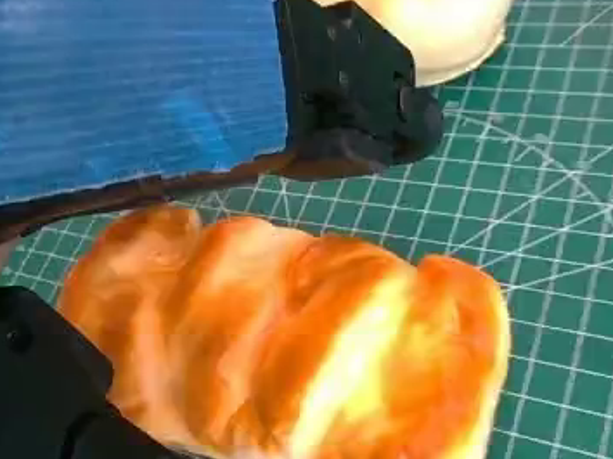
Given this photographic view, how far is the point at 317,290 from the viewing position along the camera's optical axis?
149mm

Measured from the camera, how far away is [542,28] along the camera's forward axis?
22.7 cm

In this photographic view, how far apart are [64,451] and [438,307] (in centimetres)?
8.4

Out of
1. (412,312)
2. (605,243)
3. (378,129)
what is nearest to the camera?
(378,129)

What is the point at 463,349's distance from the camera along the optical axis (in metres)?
0.138

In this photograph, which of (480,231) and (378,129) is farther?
(480,231)

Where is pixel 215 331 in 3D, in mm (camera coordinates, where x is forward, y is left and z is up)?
(146, 20, -22)

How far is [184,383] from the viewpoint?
14.6 centimetres

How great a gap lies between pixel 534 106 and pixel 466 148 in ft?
0.078

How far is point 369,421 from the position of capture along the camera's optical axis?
13.4 cm

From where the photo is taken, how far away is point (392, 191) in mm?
208

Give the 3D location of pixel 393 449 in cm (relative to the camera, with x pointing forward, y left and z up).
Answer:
(13.0, -1.7, -4.3)

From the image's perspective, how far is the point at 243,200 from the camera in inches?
8.82

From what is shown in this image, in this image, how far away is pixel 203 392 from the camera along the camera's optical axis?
142 mm

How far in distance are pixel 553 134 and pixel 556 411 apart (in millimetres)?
84

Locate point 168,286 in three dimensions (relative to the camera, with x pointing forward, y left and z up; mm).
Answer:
(158, 32, -13)

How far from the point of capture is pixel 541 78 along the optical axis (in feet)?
0.706

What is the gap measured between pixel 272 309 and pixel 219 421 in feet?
0.088

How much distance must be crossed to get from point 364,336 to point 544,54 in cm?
12.8

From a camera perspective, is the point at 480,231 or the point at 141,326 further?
the point at 480,231

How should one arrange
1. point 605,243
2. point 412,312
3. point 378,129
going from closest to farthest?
1. point 378,129
2. point 412,312
3. point 605,243

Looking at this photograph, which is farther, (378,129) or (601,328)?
(601,328)
